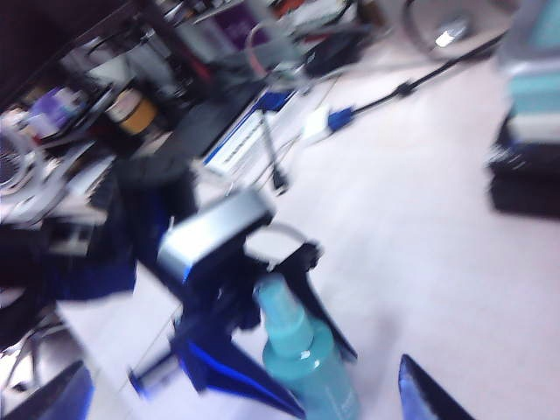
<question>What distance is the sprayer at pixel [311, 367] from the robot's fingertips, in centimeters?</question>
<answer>15.9 centimeters</answer>
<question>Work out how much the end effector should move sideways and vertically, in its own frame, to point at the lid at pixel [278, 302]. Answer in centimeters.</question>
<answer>right 0.3 centimeters and down 9.1 centimeters</answer>
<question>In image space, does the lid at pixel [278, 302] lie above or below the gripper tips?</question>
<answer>above</answer>
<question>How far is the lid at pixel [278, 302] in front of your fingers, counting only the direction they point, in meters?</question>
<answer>0.112 meters</answer>
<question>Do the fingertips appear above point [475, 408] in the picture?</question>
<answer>yes</answer>
